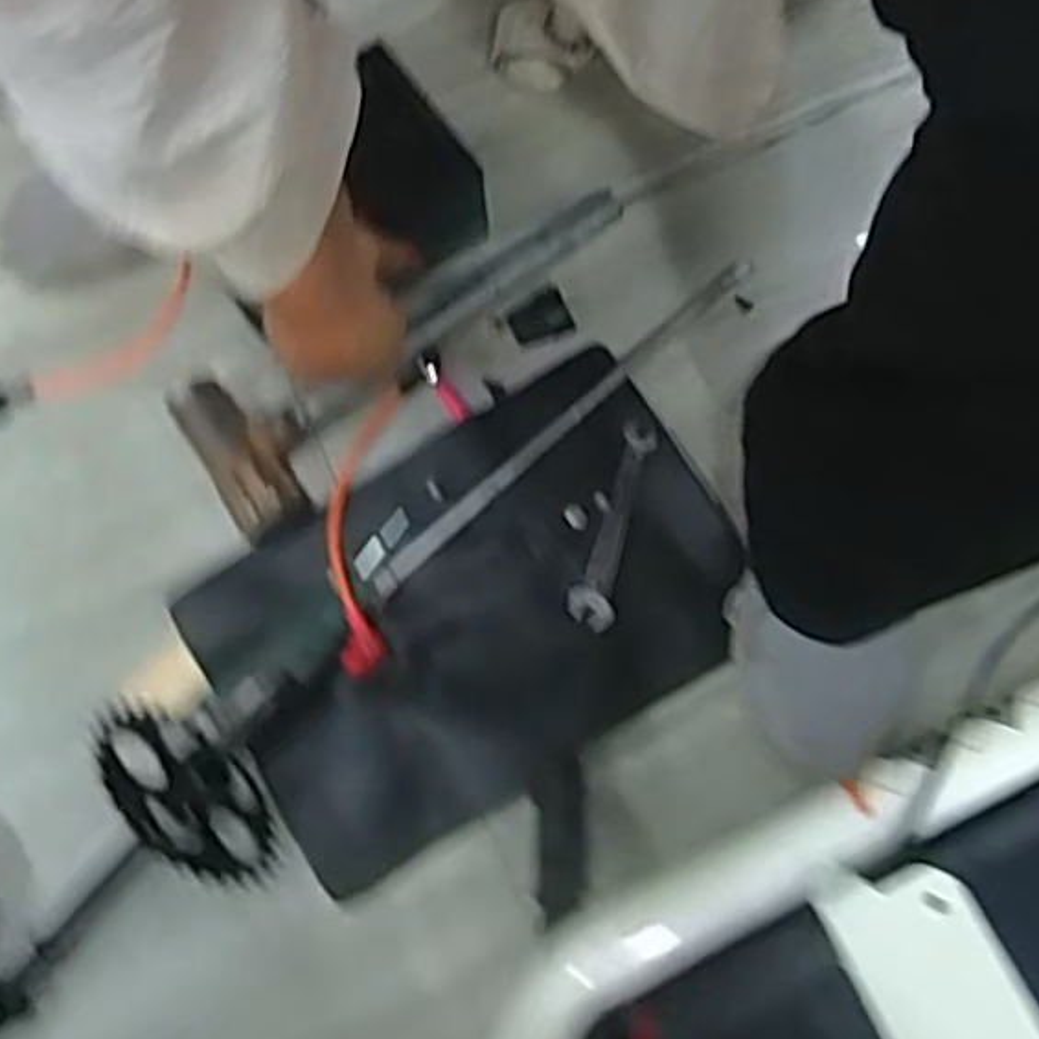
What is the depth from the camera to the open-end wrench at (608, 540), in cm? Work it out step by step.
Edge pixels: (635, 421), (585, 628)
Actual size across the view: about 12.1 cm
Apparent size = sqrt((635 - 585)^2 + (628 - 421)^2) = 213 px
Focal length: about 1070 px
Distance from the camera = focal length * actual size / apparent size = 1070 * 12.1 / 213 = 60.8 cm
